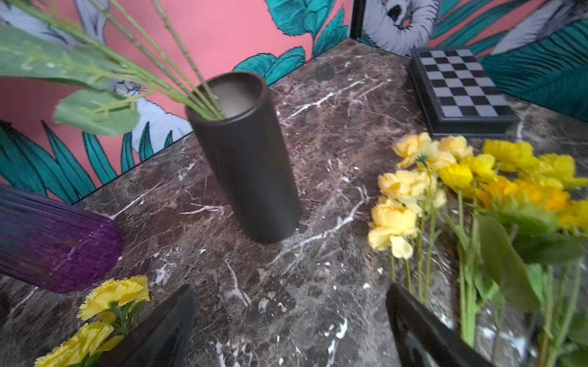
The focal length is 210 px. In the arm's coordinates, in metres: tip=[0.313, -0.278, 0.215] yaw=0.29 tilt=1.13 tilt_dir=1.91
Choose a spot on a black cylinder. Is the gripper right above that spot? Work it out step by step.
Black cylinder: at (248, 165)
Spot straight below the gripper: (306, 328)
Offset right in the picture ≈ -0.039 m
Offset up in the picture ≈ 0.106 m
Picture right, in the arm's axes = (cos(yaw), sin(yaw)) = (cos(0.29), sin(0.29)) = (0.958, 0.286)
Picture up, in the arm's axes = (-sin(yaw), cos(yaw)) = (-0.286, 0.958)
Move = offset right * picture right + offset up * picture up = -0.039 * (0.958, 0.286) + 0.106 * (-0.286, 0.958) = (-0.068, 0.090) m
Goal = tip + move = (0.313, -0.278) + (-0.068, 0.090) = (0.245, -0.188) m
Distance to move = sqrt((-0.068)^2 + 0.090^2) = 0.113 m
Lined up (within 0.02 m)? 0.113 >= 0.02, so no
